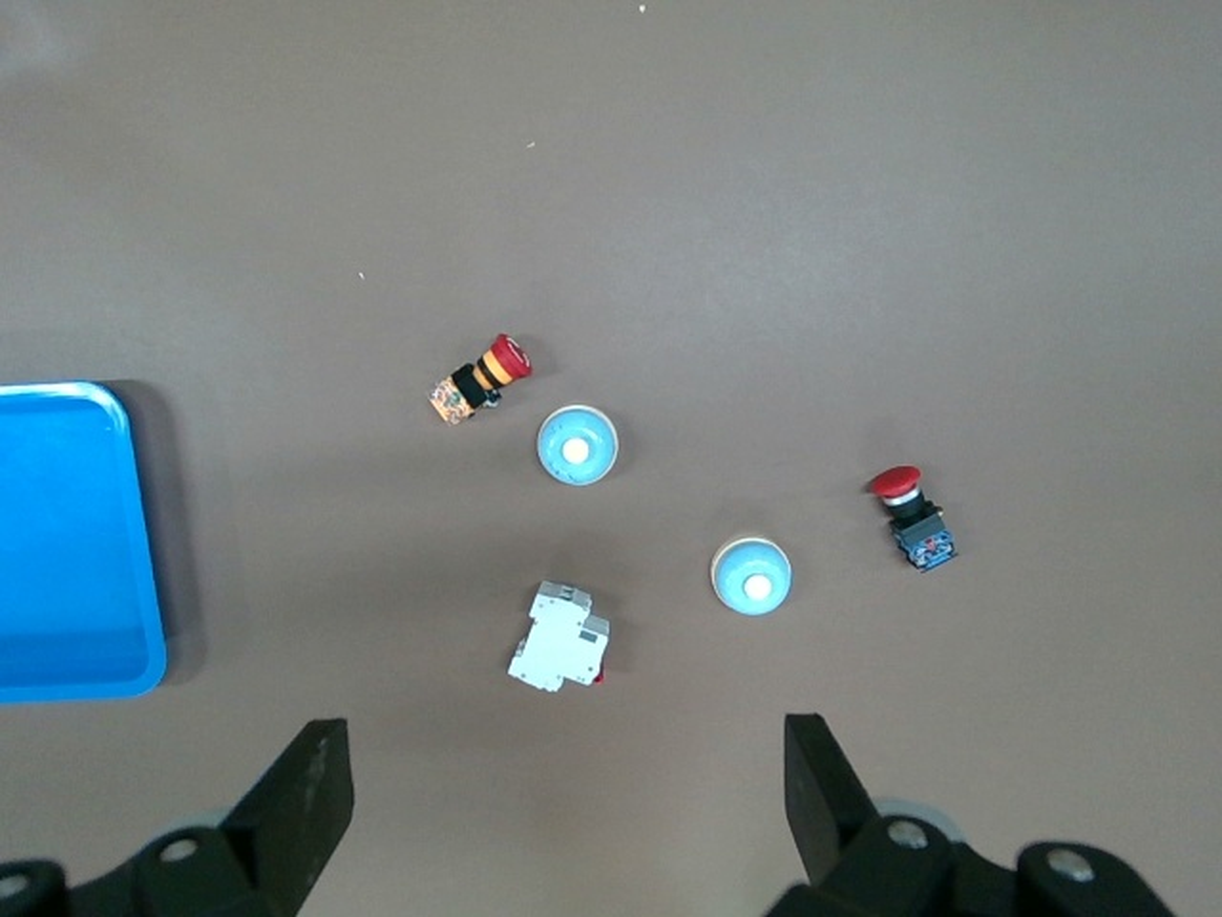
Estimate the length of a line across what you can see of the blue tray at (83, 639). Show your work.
Real size ≈ 26.4 cm
Opposite edges: (83, 383), (83, 698)
Size in pixels = 698 - 383 = 315 px
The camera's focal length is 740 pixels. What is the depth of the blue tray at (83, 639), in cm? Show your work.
Distance from the camera = focal length · real size / size in pixels = 740 · 26.4 / 315 = 62.0 cm
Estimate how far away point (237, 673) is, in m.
0.638
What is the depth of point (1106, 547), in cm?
59.5
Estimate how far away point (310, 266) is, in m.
0.582
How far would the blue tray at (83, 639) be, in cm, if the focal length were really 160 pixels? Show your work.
Distance from the camera = focal length · real size / size in pixels = 160 · 26.4 / 315 = 13.4 cm
